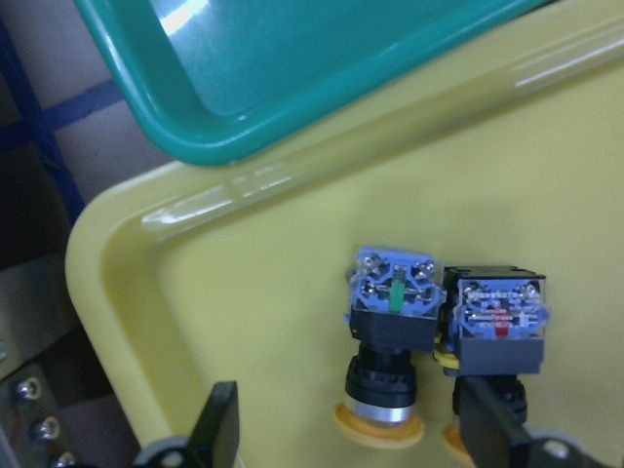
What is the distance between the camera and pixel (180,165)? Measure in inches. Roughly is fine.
Depth: 7 inches.
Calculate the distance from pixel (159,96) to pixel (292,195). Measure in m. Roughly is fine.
About 0.07 meters.
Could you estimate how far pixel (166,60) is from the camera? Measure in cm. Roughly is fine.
About 18 centimeters.
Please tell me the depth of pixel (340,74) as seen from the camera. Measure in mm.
Estimated at 163 millimeters.
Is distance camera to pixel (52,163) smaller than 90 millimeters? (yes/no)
No.
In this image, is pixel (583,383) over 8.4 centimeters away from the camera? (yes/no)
Yes.
